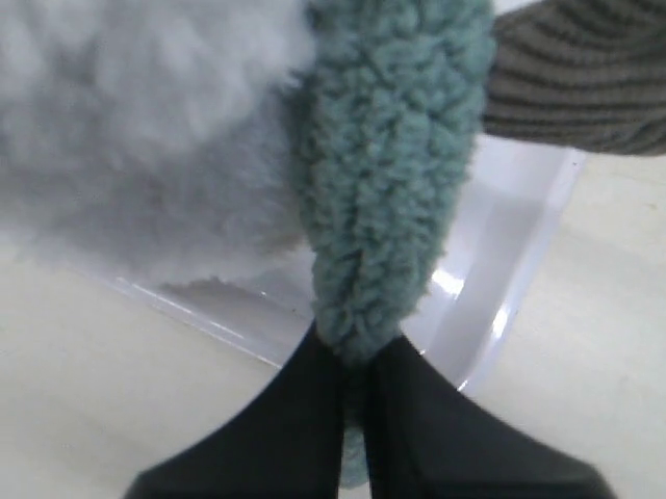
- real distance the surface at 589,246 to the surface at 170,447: 17 centimetres
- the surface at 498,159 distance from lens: 19 centimetres
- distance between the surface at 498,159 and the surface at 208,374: 13 centimetres
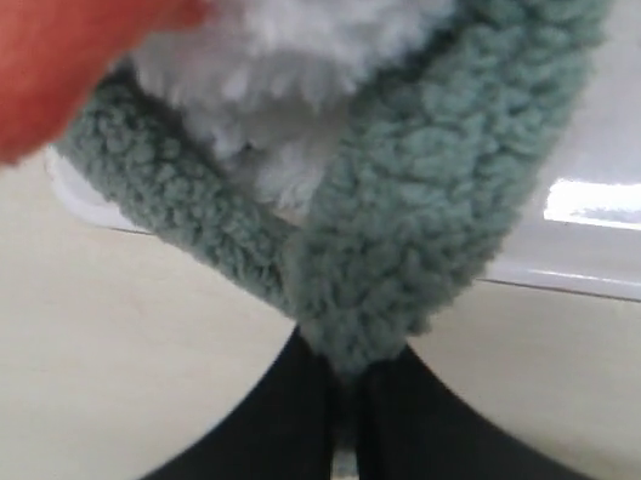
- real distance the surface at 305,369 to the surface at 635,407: 13 centimetres
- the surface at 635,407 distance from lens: 18 centimetres
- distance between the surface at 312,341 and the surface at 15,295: 20 centimetres
